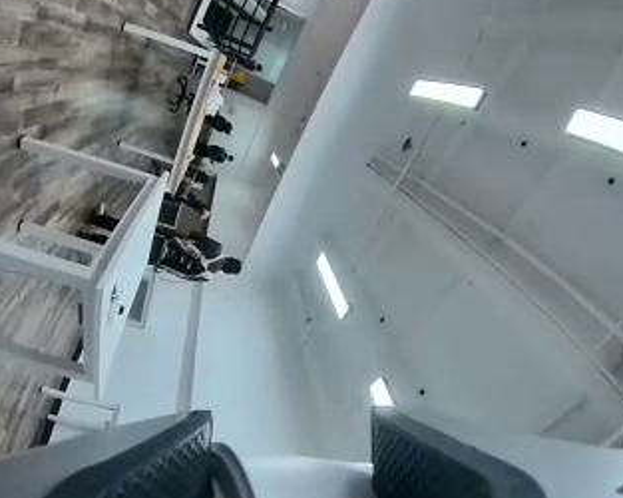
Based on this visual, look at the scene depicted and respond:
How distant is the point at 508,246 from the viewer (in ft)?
7.550

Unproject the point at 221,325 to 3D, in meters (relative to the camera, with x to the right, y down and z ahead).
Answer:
(-1.231, 1.057, 3.925)

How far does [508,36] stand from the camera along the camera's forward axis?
2824mm

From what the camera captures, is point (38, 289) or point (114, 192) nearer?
point (38, 289)

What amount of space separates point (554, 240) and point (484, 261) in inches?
22.80

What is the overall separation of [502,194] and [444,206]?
65.2 cm

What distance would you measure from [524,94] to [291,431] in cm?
434.5

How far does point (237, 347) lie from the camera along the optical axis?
3.711 meters

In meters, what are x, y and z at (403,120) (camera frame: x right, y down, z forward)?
(1.387, -1.936, 4.292)

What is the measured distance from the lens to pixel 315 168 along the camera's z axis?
14.654 ft

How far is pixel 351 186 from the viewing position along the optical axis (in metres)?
4.704

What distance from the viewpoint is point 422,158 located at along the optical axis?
370.7cm

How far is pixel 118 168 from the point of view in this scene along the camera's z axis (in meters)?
1.141

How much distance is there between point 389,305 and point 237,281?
2.702 metres

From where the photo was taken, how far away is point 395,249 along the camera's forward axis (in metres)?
3.581

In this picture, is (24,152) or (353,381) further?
(353,381)

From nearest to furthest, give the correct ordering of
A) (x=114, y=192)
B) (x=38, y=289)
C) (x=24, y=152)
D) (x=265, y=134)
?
(x=24, y=152)
(x=38, y=289)
(x=114, y=192)
(x=265, y=134)

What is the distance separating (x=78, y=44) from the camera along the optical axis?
3.613 ft

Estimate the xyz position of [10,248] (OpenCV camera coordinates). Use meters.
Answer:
(-0.740, -0.013, 0.540)

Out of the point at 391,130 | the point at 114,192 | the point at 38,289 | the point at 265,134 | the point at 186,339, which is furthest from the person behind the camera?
the point at 265,134

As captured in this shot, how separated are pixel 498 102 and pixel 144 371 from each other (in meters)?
4.824

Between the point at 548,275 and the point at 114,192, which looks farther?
the point at 114,192

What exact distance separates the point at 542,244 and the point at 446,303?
982mm
